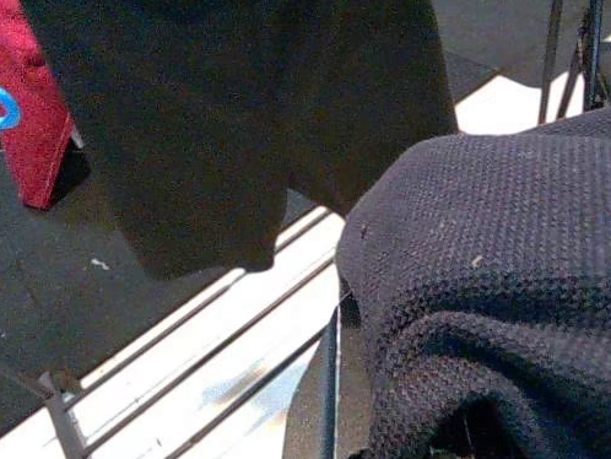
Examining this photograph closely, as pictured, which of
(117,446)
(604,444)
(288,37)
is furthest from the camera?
(117,446)

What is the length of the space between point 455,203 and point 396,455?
3.7cm

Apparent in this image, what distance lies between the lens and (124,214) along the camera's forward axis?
0.570 m

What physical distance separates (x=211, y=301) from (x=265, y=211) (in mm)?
557

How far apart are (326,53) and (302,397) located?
436mm

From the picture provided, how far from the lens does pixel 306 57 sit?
0.469 metres

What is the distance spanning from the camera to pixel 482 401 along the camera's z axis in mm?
59

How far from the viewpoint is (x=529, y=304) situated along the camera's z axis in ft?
0.196

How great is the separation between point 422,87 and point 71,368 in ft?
3.110

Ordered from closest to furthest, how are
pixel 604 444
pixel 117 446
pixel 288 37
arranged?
pixel 604 444 < pixel 288 37 < pixel 117 446

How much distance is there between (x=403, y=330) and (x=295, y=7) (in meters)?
0.432

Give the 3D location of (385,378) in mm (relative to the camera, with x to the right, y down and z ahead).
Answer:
(11, 20, 66)

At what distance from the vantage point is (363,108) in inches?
19.86

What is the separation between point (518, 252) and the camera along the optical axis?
6.2 cm

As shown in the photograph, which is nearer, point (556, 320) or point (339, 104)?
point (556, 320)

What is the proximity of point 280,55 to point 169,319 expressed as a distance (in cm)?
77.6

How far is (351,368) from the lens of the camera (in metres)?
0.072

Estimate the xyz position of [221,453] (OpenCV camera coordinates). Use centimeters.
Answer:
(-15.1, 40.4, 89.3)

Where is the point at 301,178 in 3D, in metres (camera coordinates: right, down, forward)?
(-0.004, -0.059, 0.575)

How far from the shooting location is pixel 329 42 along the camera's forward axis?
45.9 cm

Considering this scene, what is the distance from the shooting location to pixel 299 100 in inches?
19.53

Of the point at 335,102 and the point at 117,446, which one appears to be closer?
the point at 335,102
